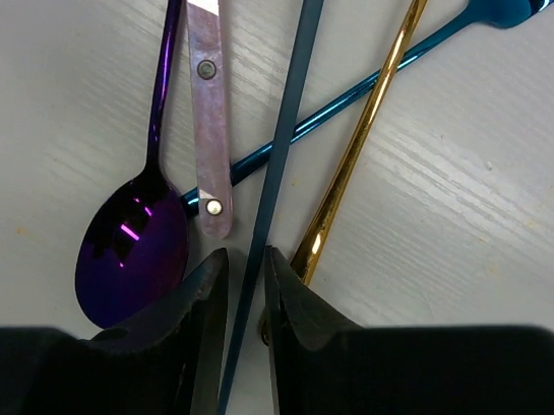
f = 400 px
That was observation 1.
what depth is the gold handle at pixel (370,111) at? 0.139 meters
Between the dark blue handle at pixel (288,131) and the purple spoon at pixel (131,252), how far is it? 0.067 meters
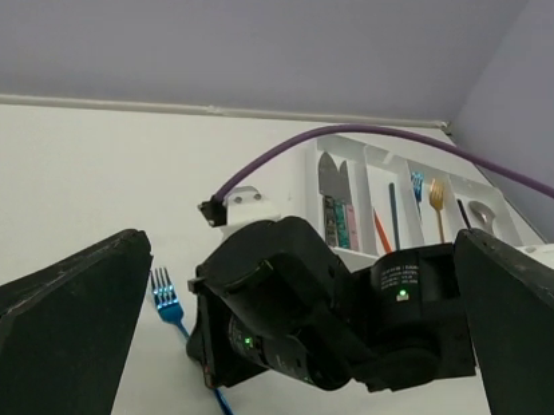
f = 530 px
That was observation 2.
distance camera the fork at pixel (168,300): 0.549 meters
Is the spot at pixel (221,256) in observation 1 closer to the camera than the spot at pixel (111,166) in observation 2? Yes
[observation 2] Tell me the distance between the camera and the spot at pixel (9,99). 0.710 meters
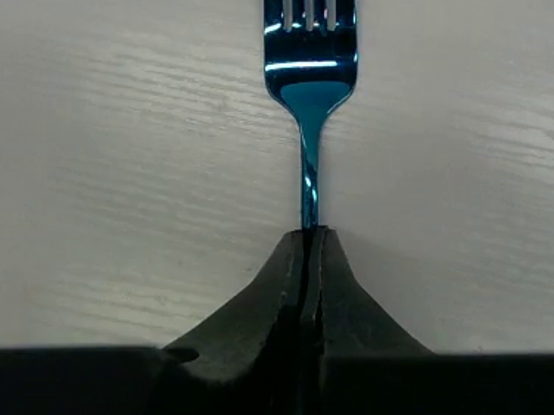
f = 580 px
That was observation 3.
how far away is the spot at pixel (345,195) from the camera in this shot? 0.147 meters
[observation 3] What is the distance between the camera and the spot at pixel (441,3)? 0.139 meters
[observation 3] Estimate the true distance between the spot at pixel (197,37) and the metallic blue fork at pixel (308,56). 0.031 meters
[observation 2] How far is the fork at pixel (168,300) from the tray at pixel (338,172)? 0.368 meters
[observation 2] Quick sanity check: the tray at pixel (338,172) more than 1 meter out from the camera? No
